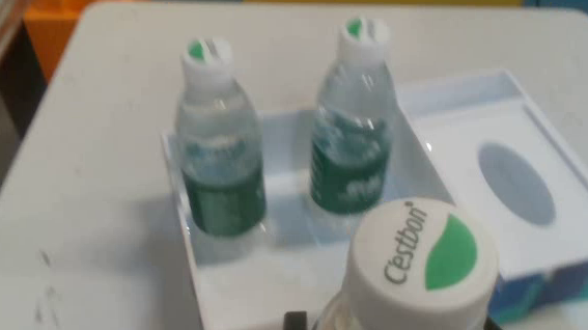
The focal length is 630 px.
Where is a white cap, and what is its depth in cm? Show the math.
Position in the image: (420, 278)
Endpoints: (349, 253), (490, 295)
Apparent span = sqrt((490 - 349)^2 + (295 - 253)^2) = 147 px
Real span: about 3.2 cm
Distance from the camera = focal length * real span / apparent span = 630 * 3.2 / 147 = 13.7 cm
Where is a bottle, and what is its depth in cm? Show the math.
Position in the image: (218, 130)
Endpoints: (178, 141), (260, 133)
Apparent span = sqrt((260 - 178)^2 + (141 - 133)^2) = 82 px
Real span: about 5.6 cm
Distance from the camera = focal length * real span / apparent span = 630 * 5.6 / 82 = 43.0 cm
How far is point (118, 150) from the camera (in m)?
0.588
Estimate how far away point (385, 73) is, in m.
0.407
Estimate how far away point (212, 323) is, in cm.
46.7
